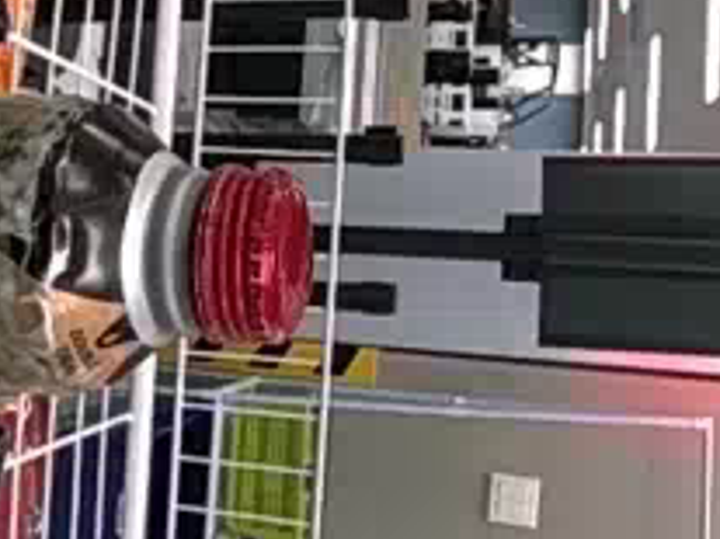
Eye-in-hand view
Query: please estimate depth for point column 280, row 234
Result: 0.5 ft.
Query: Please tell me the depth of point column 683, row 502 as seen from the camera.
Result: 6.1 ft.
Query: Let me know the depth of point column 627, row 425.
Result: 6.2 ft.
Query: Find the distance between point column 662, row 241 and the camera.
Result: 3.9 ft.
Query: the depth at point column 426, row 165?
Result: 6.3 ft.
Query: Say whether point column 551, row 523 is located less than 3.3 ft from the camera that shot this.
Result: Nope.
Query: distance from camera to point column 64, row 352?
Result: 0.5 ft.
